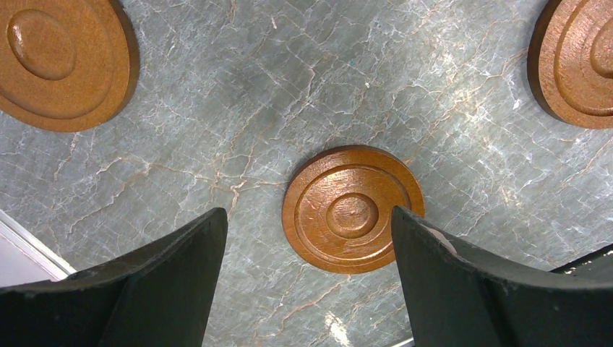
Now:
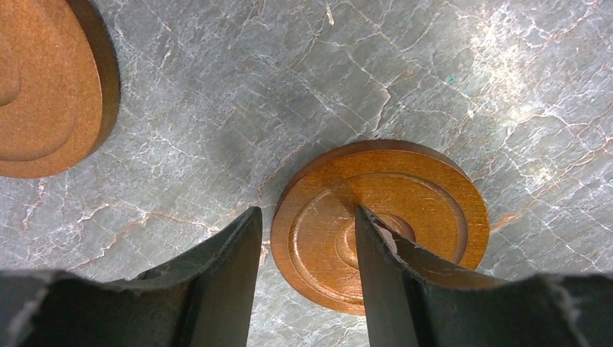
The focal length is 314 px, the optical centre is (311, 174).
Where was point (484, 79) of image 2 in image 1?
[372, 62]
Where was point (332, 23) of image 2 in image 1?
[275, 27]
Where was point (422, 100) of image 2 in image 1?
[335, 76]
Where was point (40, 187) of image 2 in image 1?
[72, 145]
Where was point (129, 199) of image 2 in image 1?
[137, 153]
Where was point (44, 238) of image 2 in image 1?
[68, 188]
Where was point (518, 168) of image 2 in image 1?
[405, 123]
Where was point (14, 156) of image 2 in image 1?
[61, 116]
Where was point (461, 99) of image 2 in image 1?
[360, 75]
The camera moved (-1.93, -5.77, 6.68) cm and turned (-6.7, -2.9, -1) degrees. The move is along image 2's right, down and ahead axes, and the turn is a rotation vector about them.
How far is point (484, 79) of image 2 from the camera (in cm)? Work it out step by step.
Same point in image 1: (372, 62)
Lens distortion: small
Without the rotation = (372, 62) rotated by (6.7, 2.9, 1) degrees = (395, 18)
Shift in x = 395 - 484 = -89 px
Pixels from centre = 395 - 311 = 84 px
Depth = (focal length * move right - pixels from centre * move ahead) / shift = (314 * (-1.93) - 84 * 6.68) / (-89) = (-606.02 - 561.12) / (-89) = -1167.14 / (-89) = 13.1 cm
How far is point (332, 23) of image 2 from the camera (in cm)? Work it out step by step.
Same point in image 1: (275, 27)
Lens distortion: small
Without the rotation = (275, 27) rotated by (6.7, 2.9, 1) degrees = (292, -20)
Shift in y = -20 - 23 = -43 px
Pixels from centre = -20 - 174 = -194 px
Depth = (focal length * move down - pixels from centre * move ahead) / shift = (314 * (-5.77) - (-194) * 6.68) / (-43) = (-1811.78 - (-1295.92)) / (-43) = -515.86 / (-43) = 12.0 cm
